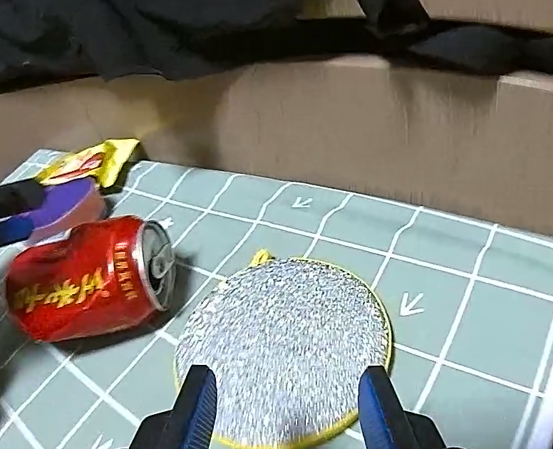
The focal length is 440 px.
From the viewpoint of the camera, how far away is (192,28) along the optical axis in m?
0.264

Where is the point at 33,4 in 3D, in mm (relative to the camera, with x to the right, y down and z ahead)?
(-224, -208, 324)

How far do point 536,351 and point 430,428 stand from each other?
0.408 ft

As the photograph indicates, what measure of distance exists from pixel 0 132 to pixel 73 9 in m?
0.448

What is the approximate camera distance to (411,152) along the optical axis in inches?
9.98

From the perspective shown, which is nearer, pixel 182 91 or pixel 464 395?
pixel 464 395

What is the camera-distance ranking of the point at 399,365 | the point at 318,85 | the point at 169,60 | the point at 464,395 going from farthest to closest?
1. the point at 169,60
2. the point at 318,85
3. the point at 399,365
4. the point at 464,395

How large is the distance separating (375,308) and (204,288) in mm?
106

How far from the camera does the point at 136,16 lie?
277 mm

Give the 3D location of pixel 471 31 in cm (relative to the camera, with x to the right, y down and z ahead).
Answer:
(9.5, -9.8, 18.7)

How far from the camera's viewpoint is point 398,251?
0.241 m

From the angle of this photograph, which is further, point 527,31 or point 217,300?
point 217,300

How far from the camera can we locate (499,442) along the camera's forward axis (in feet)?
0.491

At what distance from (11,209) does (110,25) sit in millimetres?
142

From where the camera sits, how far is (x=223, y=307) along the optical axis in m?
0.224

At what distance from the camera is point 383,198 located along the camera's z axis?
28.2 cm

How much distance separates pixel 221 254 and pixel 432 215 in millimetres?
135

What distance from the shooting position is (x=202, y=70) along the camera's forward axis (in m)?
0.292

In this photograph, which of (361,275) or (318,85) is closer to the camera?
(361,275)

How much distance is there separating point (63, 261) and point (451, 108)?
23.2cm

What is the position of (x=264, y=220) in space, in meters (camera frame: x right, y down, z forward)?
(-0.008, -0.003, 0.293)

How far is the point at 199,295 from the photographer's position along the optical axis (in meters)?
0.256

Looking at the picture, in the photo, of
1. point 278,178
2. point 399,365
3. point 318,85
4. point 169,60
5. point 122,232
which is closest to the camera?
point 399,365
